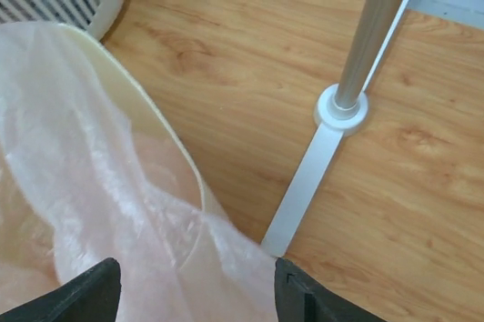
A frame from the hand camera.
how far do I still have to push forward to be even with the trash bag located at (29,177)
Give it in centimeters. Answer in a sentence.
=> The axial distance from the jaws to the trash bag located at (29,177) is 6.2 centimeters.
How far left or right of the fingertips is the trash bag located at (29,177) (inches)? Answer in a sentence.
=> Taken left-right from the claw, the trash bag located at (29,177) is located 3.4 inches left.
